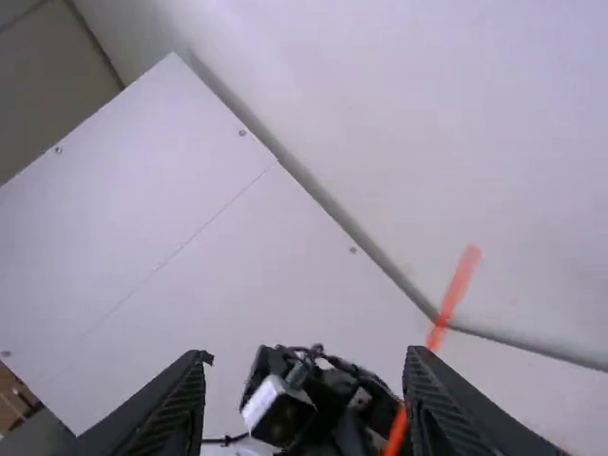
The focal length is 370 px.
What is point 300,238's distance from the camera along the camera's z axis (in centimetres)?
94.9

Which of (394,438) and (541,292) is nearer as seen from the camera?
(394,438)

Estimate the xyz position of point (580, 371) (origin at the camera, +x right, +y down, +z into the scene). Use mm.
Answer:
(421, 213, 563)

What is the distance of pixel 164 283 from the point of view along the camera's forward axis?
88.0 cm

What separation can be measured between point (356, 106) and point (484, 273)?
358 millimetres

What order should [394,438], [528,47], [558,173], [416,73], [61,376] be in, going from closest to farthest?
[394,438] → [528,47] → [558,173] → [416,73] → [61,376]

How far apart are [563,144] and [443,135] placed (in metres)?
0.151

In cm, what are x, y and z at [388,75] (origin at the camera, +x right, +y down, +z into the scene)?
(10.9, -20.6, 48.8)

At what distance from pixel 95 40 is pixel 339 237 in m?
1.478

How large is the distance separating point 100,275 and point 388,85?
747 mm

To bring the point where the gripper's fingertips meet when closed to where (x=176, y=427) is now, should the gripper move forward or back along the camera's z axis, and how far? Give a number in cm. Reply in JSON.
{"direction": "back", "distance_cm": 1.9}

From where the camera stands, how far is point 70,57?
61.92 inches

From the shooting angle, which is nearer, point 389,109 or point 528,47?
point 528,47

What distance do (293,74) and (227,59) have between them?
0.269 metres

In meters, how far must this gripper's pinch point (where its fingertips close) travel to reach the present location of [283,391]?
0.192

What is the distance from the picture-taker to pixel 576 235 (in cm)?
43.0

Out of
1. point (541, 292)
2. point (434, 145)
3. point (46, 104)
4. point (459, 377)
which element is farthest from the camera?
point (46, 104)

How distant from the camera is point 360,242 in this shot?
1026mm

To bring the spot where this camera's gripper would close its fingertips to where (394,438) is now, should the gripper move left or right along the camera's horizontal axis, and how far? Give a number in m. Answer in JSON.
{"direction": "right", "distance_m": 0.069}

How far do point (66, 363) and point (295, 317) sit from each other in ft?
1.724

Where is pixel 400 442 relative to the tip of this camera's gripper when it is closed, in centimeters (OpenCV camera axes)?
(7.3, 12.7, 18.9)

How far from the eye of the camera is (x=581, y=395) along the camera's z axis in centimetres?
53.3

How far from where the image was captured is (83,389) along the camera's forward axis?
824 mm

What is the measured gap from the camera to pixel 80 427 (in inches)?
32.12

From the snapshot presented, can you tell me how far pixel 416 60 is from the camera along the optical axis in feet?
1.426

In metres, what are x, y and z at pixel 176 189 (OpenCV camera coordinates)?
(-0.314, -0.105, 0.906)

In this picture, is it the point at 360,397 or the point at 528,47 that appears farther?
the point at 528,47
